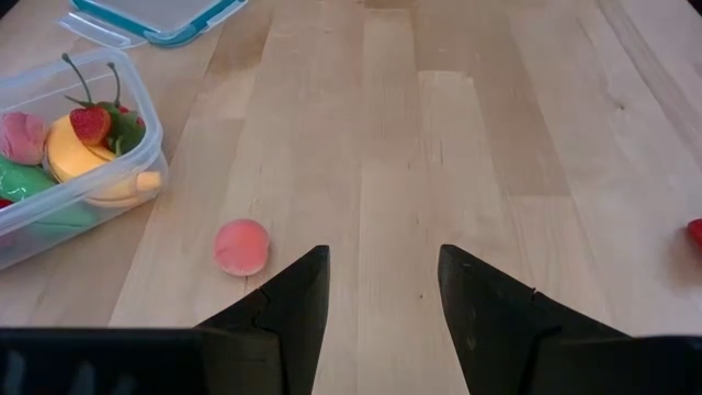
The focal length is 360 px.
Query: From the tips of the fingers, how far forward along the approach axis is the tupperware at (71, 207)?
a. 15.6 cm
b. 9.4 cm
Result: b
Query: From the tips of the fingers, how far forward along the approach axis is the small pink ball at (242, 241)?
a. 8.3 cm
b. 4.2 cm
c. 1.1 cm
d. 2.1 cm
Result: a
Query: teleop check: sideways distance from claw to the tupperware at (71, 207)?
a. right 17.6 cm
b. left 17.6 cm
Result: b
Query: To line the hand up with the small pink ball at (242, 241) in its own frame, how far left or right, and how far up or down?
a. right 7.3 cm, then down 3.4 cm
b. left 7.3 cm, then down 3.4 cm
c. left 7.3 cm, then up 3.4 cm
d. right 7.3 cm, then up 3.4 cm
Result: b
